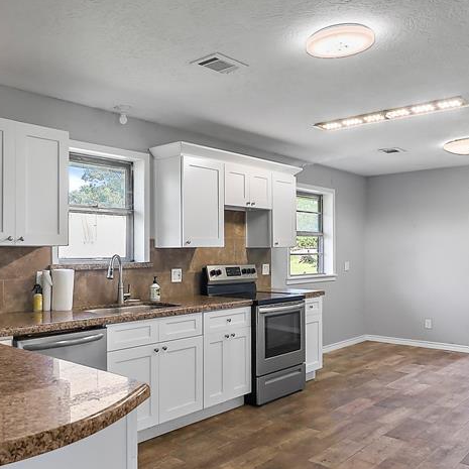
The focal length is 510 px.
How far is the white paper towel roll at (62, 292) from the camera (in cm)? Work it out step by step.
Edge pixels: (62, 268), (62, 311)
Real size ≈ 29.8 cm
Size in pixels = 311 - 268 = 43 px
Distance = focal length · real size / size in pixels = 510 · 29.8 / 43 = 353.4 cm
